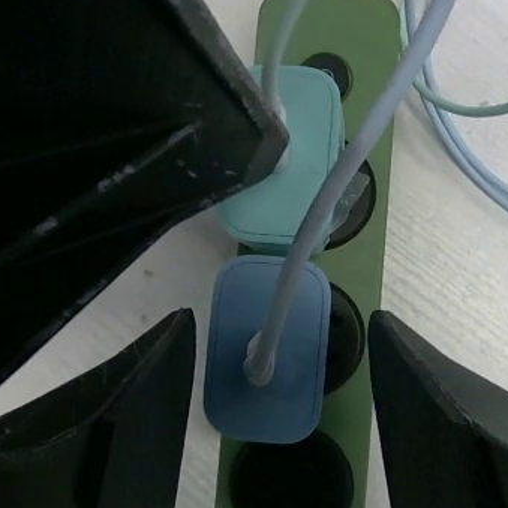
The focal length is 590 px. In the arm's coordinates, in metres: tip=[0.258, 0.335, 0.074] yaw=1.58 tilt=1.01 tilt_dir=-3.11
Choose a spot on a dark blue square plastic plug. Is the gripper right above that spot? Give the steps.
Dark blue square plastic plug: pixel (273, 385)
Where the gripper would land: (280, 325)
Offset right in the image ~ -0.001 m
Offset up in the image ~ -0.014 m
Image right, in the arm's axes = (cos(yaw), sin(yaw)) = (cos(1.58), sin(1.58)) = (-0.009, 1.000)
Image up, in the arm's axes = (-sin(yaw), cos(yaw)) = (-1.000, -0.009)
Move = offset right * image right + offset up * image up = -0.001 * (-0.009, 1.000) + (-0.014) * (-1.000, -0.009) = (0.014, -0.001) m
New position = tip + move = (0.258, 0.335) + (0.014, -0.001) = (0.272, 0.334) m
Length of the move = sqrt(0.014**2 + (-0.001)**2) = 0.014 m
Lined up (within 0.02 m)? 0.014 < 0.02, so yes
